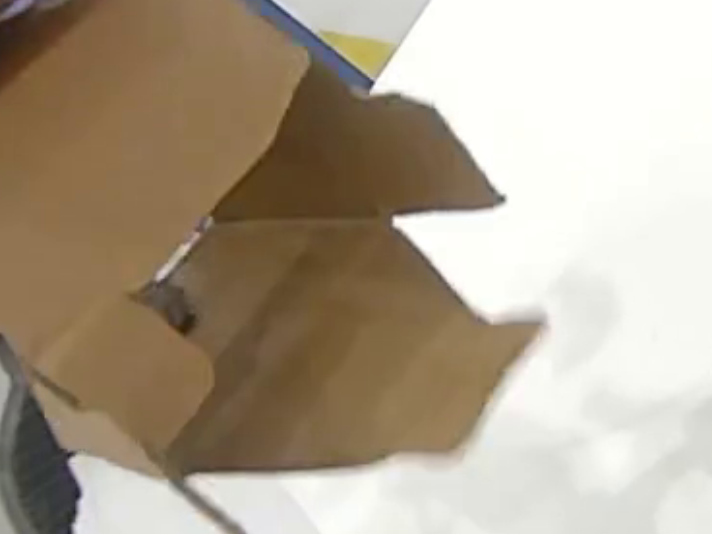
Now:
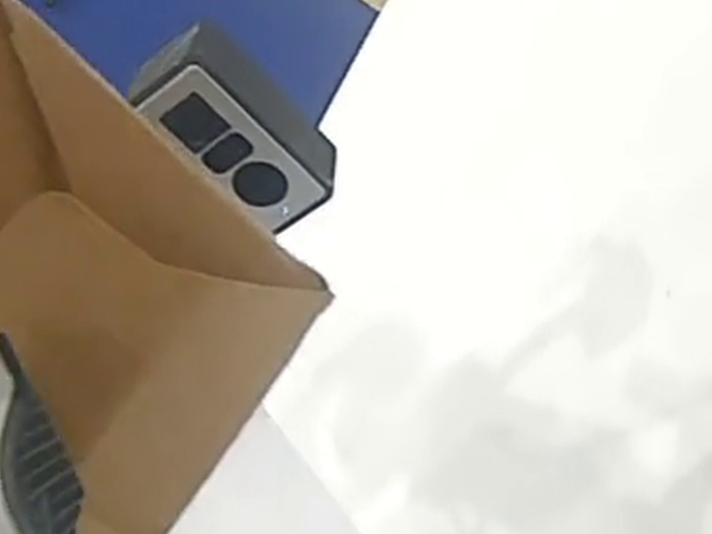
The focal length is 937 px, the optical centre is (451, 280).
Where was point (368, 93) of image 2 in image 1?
hidden
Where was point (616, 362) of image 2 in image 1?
[600, 401]
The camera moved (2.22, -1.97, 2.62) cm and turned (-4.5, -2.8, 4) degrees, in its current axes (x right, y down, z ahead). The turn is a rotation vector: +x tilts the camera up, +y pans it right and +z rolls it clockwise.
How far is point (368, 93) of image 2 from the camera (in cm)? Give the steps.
Same point in image 1: hidden, so can't triangulate
Estimated depth ≈ 71.7 cm
